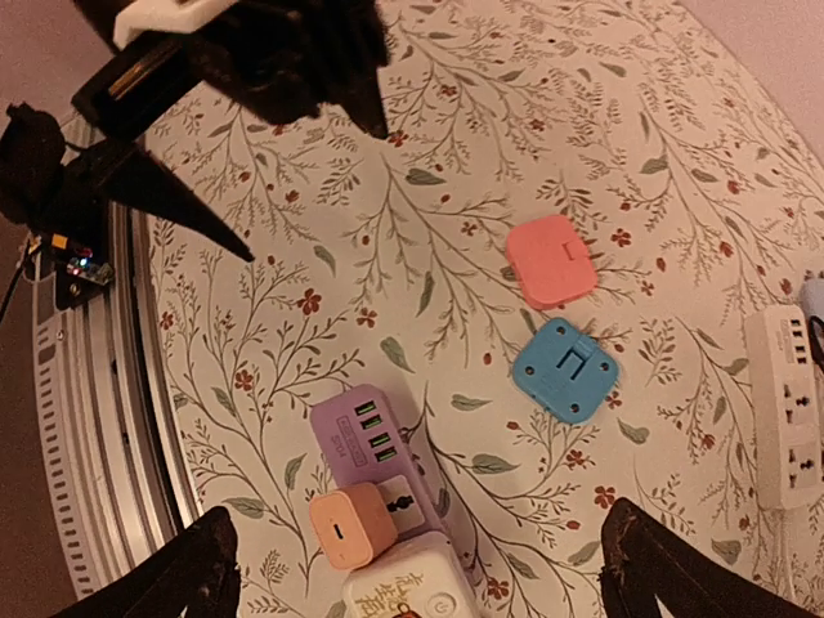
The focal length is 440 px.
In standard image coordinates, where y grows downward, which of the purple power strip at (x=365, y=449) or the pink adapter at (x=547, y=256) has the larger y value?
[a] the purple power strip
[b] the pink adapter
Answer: [a]
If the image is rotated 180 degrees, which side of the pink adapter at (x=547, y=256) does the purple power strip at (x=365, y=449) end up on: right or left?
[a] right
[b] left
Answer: [a]
